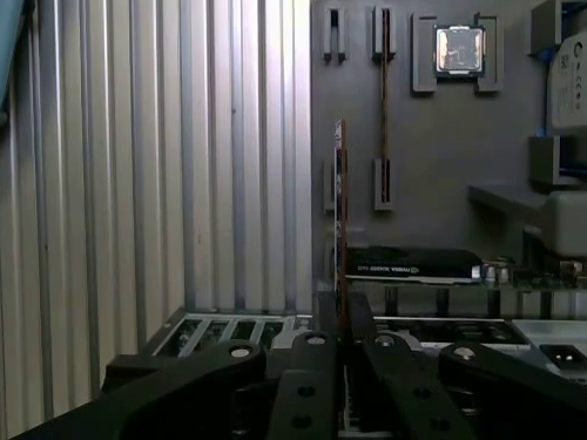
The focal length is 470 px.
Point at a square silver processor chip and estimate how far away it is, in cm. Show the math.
Position in the image: (459, 44)
Edge pixels: (434, 51), (484, 51)
Span in the image = 484 − 434 = 50 px
Physical span ≈ 3.5 cm
Depth = focal length × physical span / span in the image = 470 × 3.5 / 50 = 32.9 cm
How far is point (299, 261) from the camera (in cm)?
35.7
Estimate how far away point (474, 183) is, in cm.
34.3
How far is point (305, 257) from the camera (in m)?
0.357
